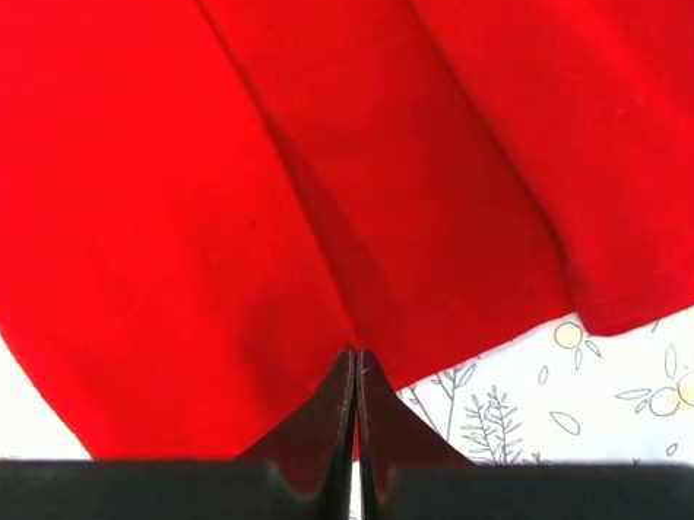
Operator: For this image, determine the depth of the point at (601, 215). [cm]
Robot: 14.2 centimetres.
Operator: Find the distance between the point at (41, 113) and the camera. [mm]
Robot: 162 millimetres.
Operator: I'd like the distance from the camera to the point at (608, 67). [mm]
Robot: 135 millimetres.
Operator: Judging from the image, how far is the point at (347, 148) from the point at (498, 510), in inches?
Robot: 5.1 inches.
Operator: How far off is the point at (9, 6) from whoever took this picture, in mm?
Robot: 154 millimetres.
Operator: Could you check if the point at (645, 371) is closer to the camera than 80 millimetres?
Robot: Nope.
